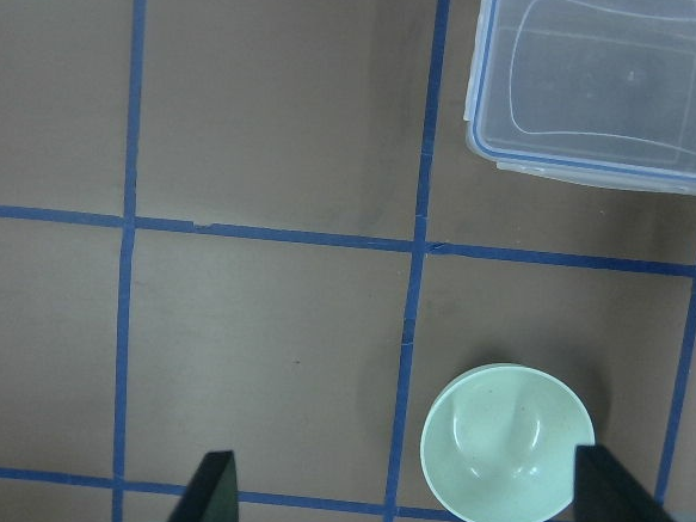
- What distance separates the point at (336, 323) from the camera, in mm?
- About 480 millimeters.
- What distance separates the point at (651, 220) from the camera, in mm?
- About 456 millimeters.
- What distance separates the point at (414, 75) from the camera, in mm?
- About 451 millimeters.
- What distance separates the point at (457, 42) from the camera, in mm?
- About 446 millimeters.
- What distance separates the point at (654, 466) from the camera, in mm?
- About 483 millimeters.
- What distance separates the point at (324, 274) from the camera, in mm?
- About 475 millimeters.
